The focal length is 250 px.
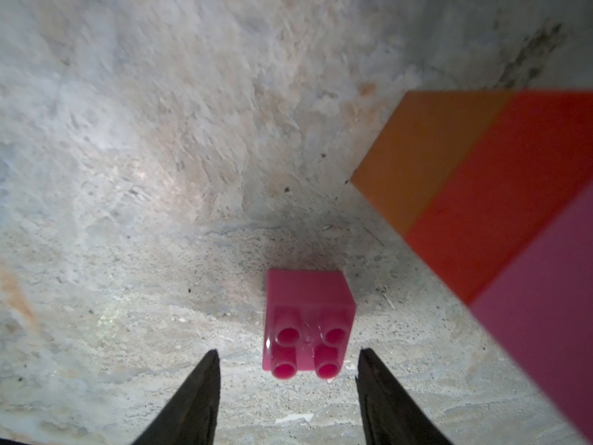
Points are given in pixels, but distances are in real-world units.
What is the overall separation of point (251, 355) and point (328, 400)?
0.06 meters

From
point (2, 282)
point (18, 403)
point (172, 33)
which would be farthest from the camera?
point (18, 403)

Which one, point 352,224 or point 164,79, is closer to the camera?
point 164,79

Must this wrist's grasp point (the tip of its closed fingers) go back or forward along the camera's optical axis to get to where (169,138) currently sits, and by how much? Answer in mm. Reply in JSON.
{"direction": "back", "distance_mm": 19}

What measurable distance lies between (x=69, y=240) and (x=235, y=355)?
81 millimetres

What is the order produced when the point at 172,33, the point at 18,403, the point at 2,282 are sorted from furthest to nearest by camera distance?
the point at 18,403
the point at 2,282
the point at 172,33

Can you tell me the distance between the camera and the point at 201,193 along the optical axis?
0.09 m

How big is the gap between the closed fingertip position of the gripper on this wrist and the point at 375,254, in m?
0.05

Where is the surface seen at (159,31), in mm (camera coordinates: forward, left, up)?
(65, 37, 48)

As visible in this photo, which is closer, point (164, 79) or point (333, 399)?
point (164, 79)

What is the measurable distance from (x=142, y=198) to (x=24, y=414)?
131 mm

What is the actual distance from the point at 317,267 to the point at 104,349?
10.1cm

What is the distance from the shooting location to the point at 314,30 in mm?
70

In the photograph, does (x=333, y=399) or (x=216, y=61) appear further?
(x=333, y=399)

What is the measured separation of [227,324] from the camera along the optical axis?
4.33 inches

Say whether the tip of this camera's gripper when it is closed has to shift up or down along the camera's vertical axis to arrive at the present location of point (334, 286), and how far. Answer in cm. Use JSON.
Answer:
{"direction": "up", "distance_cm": 2.7}

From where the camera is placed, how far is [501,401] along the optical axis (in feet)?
0.52

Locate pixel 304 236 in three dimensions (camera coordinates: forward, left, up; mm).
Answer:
(97, -3, -5)

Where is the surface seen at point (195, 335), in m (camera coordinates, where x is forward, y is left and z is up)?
(0.110, 0.045, -0.047)

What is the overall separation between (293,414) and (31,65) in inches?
6.95

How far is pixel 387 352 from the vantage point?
130mm

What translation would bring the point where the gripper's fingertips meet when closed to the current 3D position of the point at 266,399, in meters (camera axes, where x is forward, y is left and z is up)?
(0.039, 0.013, -0.039)

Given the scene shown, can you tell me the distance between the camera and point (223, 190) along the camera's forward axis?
0.279 feet

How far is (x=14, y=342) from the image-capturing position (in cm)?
10.1

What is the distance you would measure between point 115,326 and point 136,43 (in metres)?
0.10

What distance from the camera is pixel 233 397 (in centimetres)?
13.1

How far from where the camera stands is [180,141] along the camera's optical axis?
0.08 metres
